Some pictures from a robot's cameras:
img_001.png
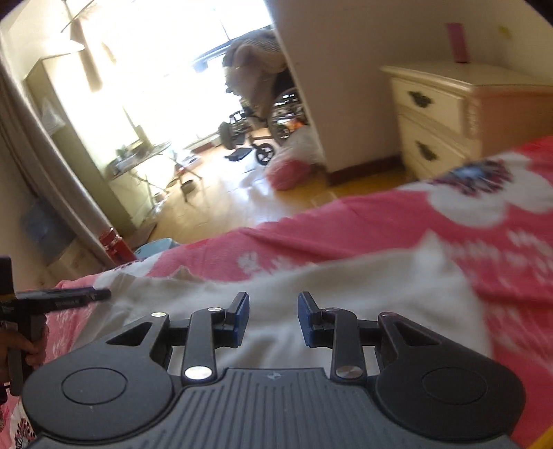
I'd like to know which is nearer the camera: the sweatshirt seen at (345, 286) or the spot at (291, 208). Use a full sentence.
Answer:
Of the sweatshirt seen at (345, 286) and the spot at (291, 208), the one in front from the camera's view is the sweatshirt seen at (345, 286).
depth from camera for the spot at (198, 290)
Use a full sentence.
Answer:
From where the picture was taken, the spot at (198, 290) is about 29.3 cm away.
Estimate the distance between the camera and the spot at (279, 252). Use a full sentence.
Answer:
In camera coordinates, the spot at (279, 252) has a depth of 30.9 cm.
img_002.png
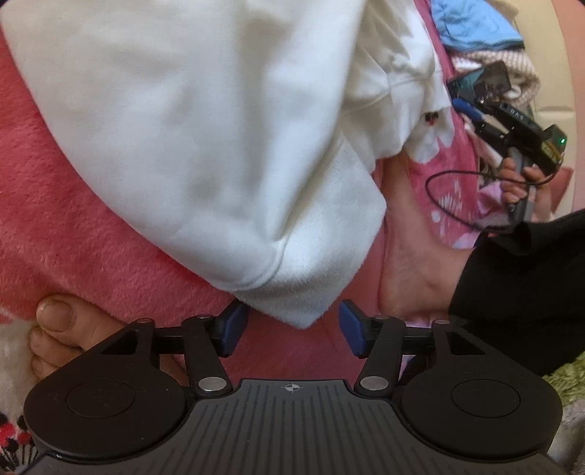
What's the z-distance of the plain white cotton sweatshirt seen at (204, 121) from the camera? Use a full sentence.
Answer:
The camera sees the plain white cotton sweatshirt seen at (204, 121) at a depth of 10.7 cm.
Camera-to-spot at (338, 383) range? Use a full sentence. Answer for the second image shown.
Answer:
By my estimate, the spot at (338, 383) is 6.3 cm from the camera.
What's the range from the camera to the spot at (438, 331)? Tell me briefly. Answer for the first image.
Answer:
The depth of the spot at (438, 331) is 15.1 cm.
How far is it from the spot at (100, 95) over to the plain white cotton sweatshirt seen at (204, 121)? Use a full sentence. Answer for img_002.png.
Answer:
The real-world distance between the spot at (100, 95) and the plain white cotton sweatshirt seen at (204, 121) is approximately 4.9 cm.
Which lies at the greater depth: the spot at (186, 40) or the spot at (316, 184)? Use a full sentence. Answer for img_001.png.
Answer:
As for the spot at (186, 40) and the spot at (316, 184), the farther away is the spot at (186, 40).
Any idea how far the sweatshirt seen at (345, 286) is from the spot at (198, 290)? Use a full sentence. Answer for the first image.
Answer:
From the sweatshirt seen at (345, 286) to the spot at (198, 290) it is 17.1 cm.
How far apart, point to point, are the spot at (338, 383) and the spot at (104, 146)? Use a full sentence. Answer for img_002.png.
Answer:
The distance of the spot at (338, 383) from the spot at (104, 146) is about 11.4 cm.
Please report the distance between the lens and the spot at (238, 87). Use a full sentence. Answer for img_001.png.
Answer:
From the lens, the spot at (238, 87) is about 132.1 cm away.
